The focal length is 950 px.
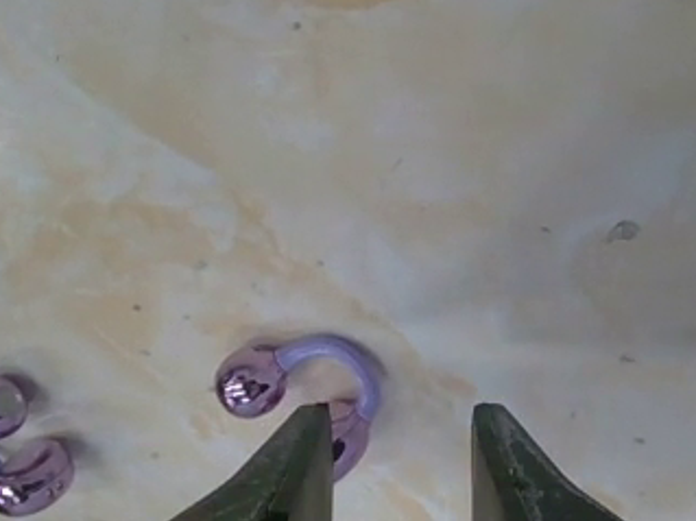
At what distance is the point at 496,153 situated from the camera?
14.3 cm

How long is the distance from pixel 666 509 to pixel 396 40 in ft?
0.342

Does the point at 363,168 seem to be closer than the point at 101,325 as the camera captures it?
Yes

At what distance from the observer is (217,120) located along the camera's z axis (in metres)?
0.151

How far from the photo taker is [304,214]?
0.158 metres

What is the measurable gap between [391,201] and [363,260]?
1.3 centimetres

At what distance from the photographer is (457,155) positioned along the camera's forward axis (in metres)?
0.145

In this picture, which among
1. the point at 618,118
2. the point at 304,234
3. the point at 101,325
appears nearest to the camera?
the point at 618,118

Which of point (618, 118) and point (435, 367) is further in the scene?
point (435, 367)

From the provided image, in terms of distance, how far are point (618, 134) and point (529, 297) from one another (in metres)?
0.033

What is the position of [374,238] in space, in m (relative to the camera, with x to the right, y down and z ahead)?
(0.005, -0.003, 0.157)

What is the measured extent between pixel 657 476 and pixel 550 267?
0.167 feet

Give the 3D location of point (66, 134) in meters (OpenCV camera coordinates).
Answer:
(-0.046, -0.021, 0.159)

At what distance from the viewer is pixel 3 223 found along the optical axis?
173mm

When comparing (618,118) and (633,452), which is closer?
(618,118)

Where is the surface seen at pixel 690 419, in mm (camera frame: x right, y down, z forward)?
(61, 28, 163)

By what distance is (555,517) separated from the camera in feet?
0.308

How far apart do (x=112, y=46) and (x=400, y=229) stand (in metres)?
0.053

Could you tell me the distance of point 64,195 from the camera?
167mm

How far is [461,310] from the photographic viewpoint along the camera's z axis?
0.161 m

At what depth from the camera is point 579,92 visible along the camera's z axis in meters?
0.135

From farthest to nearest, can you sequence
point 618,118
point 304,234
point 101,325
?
point 101,325, point 304,234, point 618,118

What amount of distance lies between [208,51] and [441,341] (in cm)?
6.3
